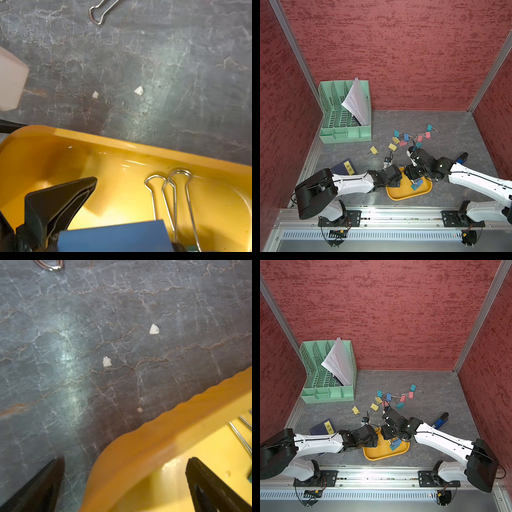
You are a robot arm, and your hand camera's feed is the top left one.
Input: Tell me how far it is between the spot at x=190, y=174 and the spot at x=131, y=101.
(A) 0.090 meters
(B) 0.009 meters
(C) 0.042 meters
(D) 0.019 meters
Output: (A)
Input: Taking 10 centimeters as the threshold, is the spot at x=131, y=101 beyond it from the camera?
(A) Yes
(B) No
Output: (A)
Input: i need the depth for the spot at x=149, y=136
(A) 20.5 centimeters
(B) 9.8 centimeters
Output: (A)
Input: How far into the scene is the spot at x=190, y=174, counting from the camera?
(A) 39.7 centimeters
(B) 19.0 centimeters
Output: (B)
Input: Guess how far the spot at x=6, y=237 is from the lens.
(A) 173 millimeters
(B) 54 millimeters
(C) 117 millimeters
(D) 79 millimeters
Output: (C)
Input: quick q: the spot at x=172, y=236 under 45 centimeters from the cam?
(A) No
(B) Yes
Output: (B)
